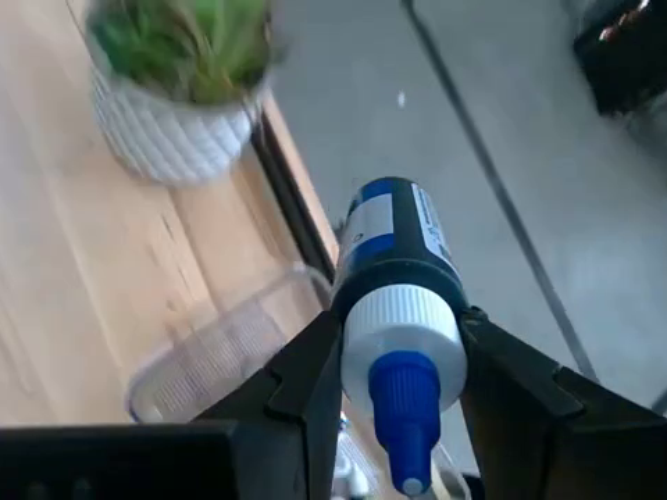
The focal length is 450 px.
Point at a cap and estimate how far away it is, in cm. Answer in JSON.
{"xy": [405, 386], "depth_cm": 8.2}
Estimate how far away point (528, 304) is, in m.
1.763
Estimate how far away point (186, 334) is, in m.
0.384
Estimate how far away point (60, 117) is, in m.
0.387
